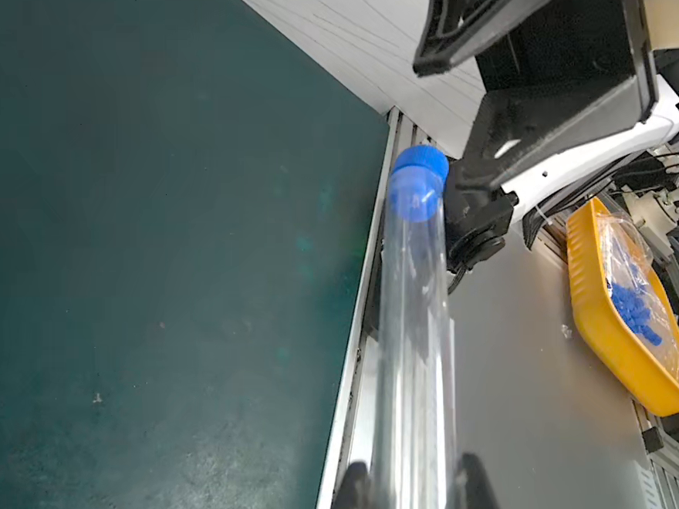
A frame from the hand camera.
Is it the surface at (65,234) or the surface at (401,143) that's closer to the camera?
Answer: surface at (65,234)
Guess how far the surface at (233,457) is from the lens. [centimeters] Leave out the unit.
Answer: 36.4
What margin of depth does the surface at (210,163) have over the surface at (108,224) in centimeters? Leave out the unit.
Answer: 9.1
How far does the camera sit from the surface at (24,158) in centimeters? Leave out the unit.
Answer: 38.1
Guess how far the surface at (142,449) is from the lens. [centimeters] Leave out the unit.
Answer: 33.5
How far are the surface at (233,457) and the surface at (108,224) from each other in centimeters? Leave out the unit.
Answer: 17.5
